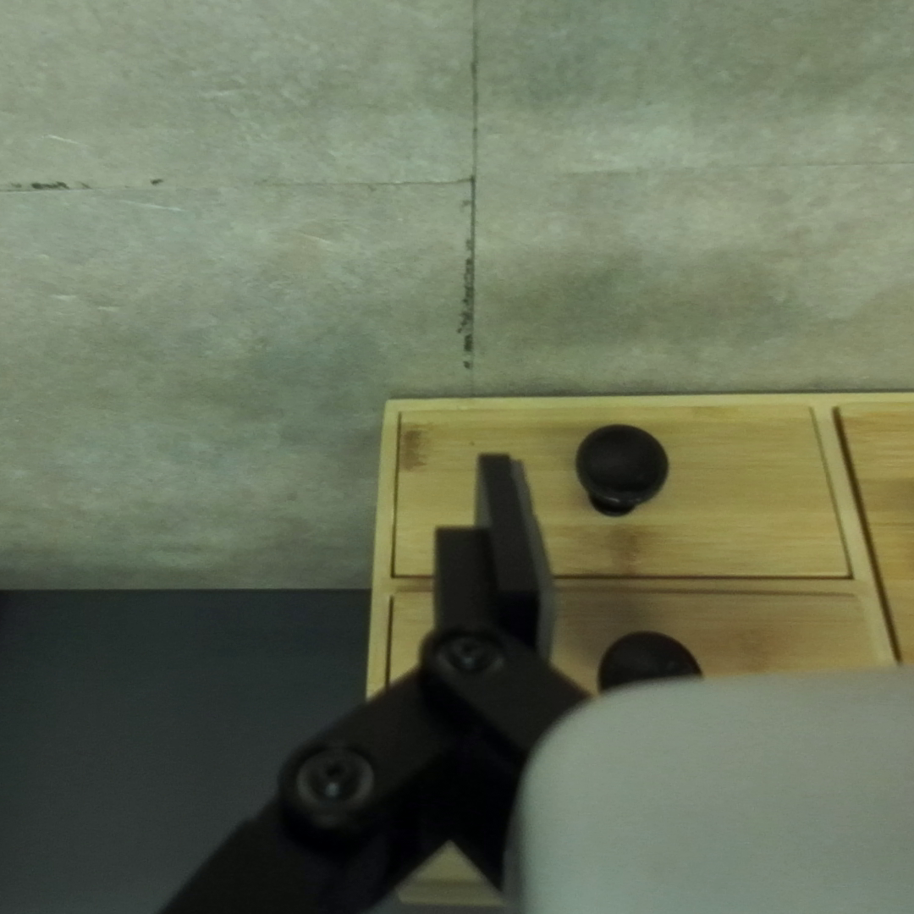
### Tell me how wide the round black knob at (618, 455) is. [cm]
3.1

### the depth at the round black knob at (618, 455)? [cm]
30.2

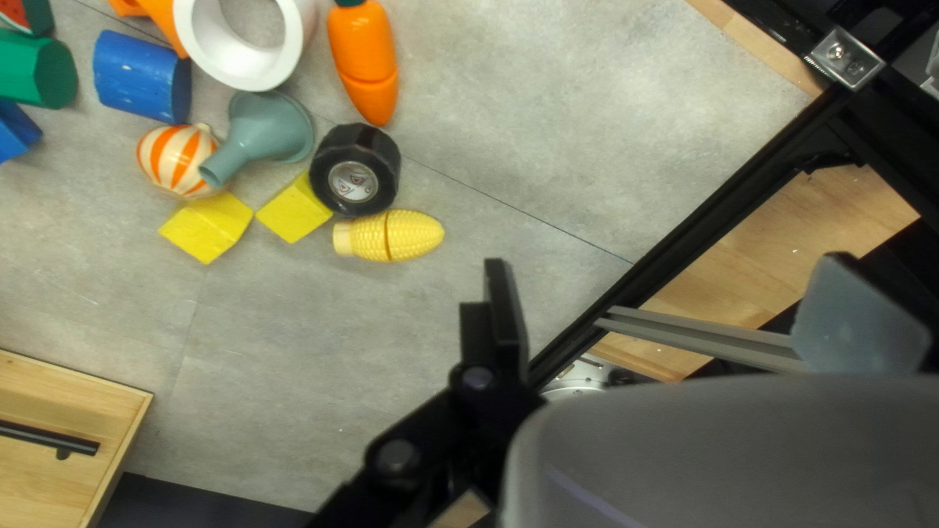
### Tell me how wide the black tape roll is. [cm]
5.4

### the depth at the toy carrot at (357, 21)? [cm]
27.1

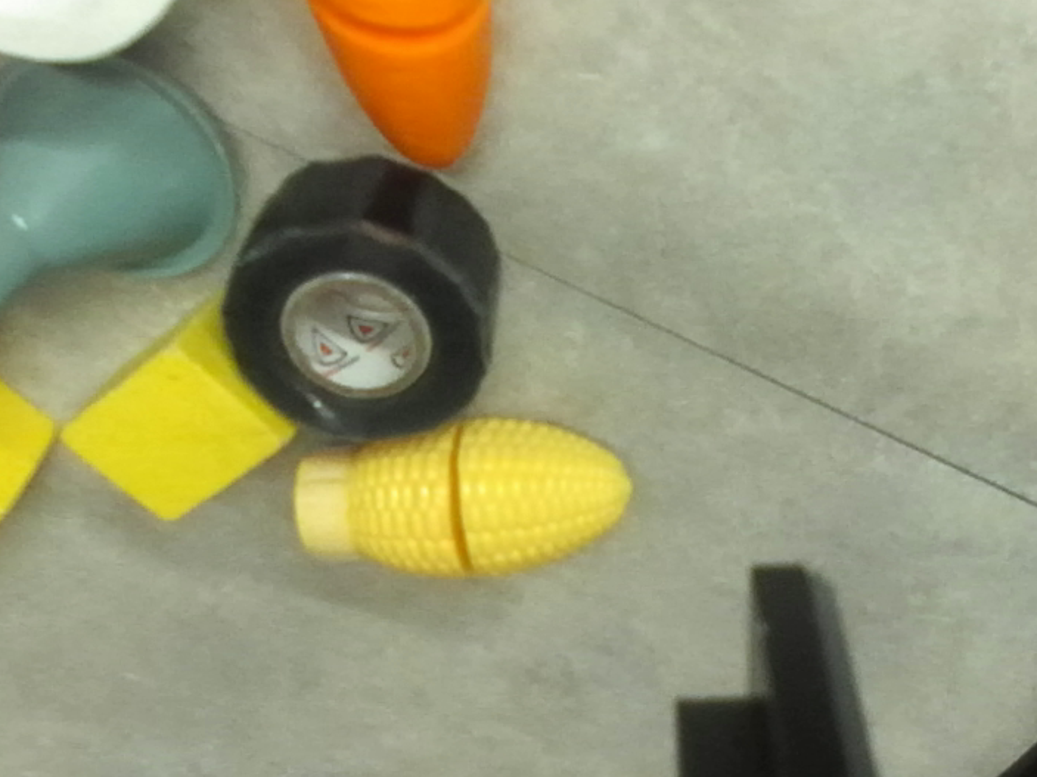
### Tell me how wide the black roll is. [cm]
5.4

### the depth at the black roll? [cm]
32.4

